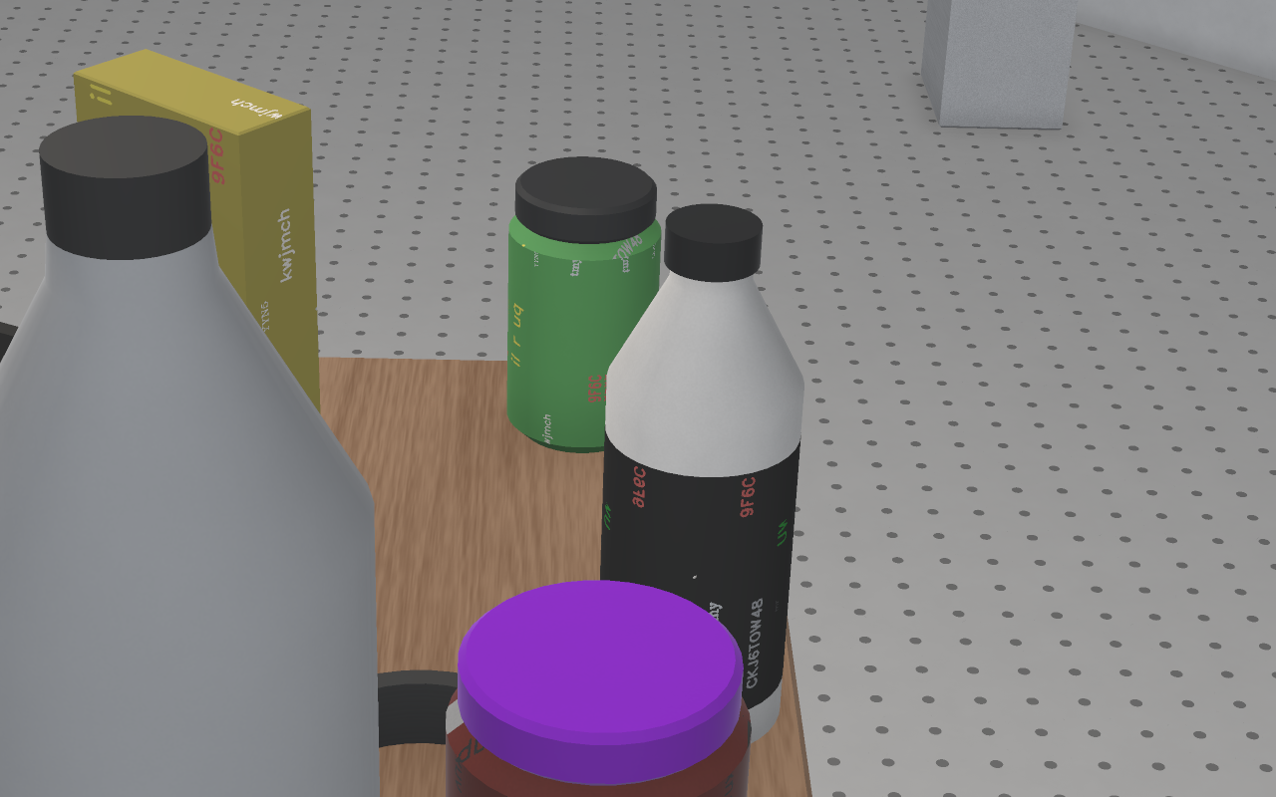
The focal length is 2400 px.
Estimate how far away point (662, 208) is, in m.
3.16
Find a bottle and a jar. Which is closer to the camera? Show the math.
Bottle: at (708, 445), depth: about 74.0 cm
Jar: at (575, 292), depth: about 93.2 cm
Depths: 74.0 < 93.2
Closer: bottle
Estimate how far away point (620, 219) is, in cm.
92.3
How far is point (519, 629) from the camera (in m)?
0.59
